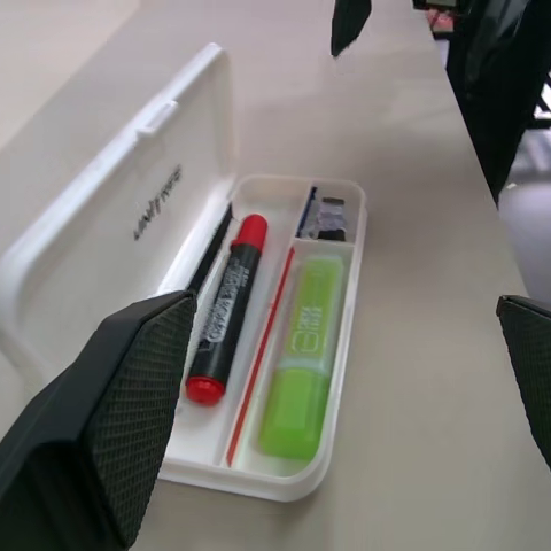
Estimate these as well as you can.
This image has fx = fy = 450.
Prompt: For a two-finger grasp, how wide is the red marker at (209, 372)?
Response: About 17 millimetres.

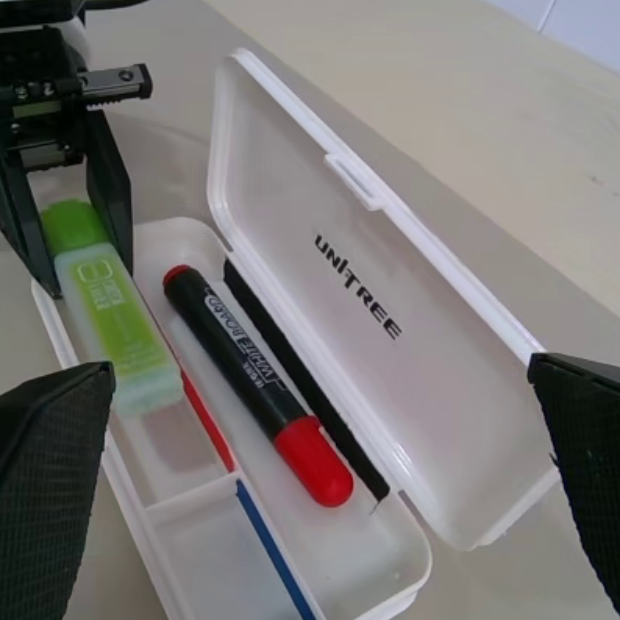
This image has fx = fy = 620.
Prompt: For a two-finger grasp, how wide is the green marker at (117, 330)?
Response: About 28 millimetres.

